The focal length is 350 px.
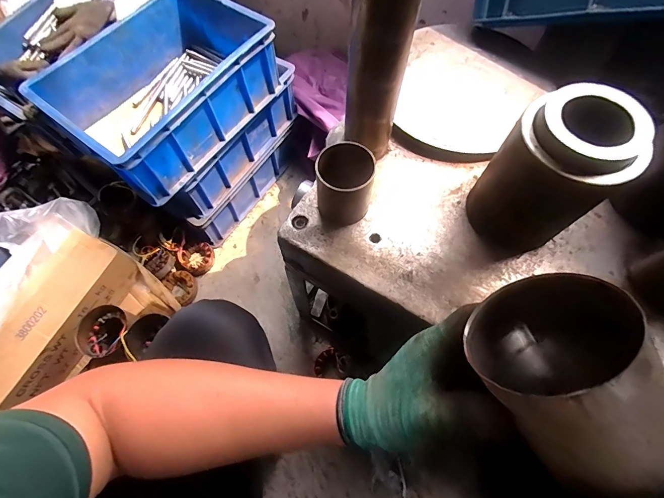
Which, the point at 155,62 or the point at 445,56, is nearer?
the point at 445,56

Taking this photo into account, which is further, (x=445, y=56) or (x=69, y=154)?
(x=69, y=154)

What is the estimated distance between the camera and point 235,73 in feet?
2.087

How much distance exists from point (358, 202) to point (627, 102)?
0.861ft

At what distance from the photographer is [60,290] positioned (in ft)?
2.069

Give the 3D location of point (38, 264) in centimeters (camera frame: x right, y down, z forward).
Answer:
(-57.7, 3.1, 65.1)

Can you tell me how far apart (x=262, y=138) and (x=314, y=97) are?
0.545 feet

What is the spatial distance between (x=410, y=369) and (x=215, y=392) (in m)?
0.176

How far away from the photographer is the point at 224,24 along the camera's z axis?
2.400ft

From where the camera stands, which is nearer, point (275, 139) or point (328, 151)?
point (328, 151)

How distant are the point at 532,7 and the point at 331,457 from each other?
87.9 cm

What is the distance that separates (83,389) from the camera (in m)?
0.301

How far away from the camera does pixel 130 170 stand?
1.809 feet

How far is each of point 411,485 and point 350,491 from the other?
0.415ft

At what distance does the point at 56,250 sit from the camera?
0.657 metres

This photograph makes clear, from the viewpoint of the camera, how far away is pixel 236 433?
294mm

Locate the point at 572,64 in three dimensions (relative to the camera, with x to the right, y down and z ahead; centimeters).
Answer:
(41.3, -32.0, 62.8)

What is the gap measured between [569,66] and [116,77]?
2.888 feet

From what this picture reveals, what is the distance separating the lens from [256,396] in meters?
0.311

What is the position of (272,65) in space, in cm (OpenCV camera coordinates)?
(-12.5, -37.9, 71.1)

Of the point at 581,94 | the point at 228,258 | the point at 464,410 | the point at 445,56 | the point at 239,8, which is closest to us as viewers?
the point at 464,410

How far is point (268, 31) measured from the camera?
25.29 inches

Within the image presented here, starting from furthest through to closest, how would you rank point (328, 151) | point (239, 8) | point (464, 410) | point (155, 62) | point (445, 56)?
1. point (155, 62)
2. point (239, 8)
3. point (445, 56)
4. point (328, 151)
5. point (464, 410)
